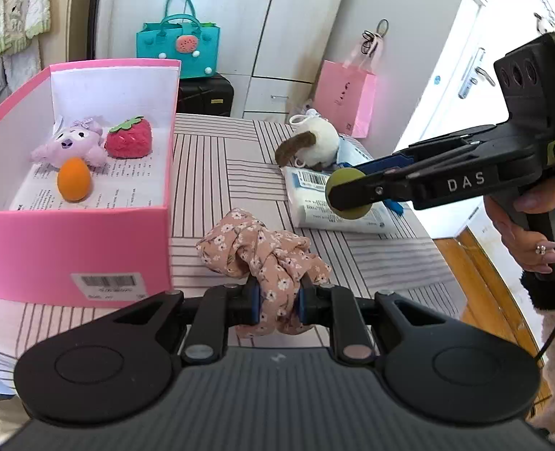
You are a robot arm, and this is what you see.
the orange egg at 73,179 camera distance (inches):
8.3
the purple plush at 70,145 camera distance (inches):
9.1
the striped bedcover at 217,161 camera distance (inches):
13.4
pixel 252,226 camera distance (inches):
5.8
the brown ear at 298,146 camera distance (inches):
13.1
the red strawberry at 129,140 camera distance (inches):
10.8
